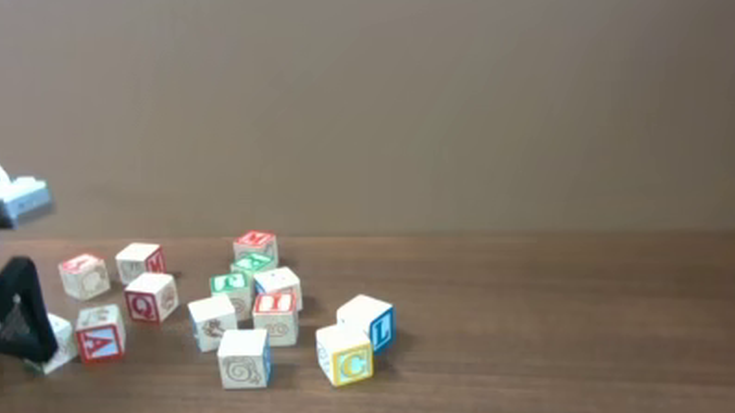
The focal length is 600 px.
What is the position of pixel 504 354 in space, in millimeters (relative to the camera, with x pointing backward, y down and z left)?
(-428, 107, -98)

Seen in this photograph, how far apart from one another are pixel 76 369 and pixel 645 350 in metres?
0.413

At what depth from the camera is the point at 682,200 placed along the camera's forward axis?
1.997 ft

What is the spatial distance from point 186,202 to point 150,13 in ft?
0.623

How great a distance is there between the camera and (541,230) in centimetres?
62.9

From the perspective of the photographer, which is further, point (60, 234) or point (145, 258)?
point (60, 234)

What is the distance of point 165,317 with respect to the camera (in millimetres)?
490

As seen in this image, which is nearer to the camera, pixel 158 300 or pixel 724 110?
pixel 158 300

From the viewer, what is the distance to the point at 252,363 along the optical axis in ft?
1.281

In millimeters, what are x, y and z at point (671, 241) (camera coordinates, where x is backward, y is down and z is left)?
(-593, 35, -297)

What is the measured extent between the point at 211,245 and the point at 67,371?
225 millimetres

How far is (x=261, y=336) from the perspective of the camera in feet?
1.332

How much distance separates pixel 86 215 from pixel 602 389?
1.787 ft

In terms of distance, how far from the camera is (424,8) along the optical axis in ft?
1.826

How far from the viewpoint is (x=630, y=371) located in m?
0.405

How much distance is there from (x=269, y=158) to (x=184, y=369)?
25.7 centimetres

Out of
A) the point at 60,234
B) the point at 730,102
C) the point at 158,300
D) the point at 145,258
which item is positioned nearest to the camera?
the point at 158,300

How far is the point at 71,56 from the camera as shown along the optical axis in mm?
590

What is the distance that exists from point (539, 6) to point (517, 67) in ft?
0.180

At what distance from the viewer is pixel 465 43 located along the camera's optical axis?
22.26 inches

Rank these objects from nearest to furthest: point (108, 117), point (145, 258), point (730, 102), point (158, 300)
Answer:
point (158, 300) → point (145, 258) → point (730, 102) → point (108, 117)

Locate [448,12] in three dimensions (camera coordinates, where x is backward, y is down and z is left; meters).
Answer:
(-0.556, -0.174, -0.073)

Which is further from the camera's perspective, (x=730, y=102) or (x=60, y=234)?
(x=60, y=234)
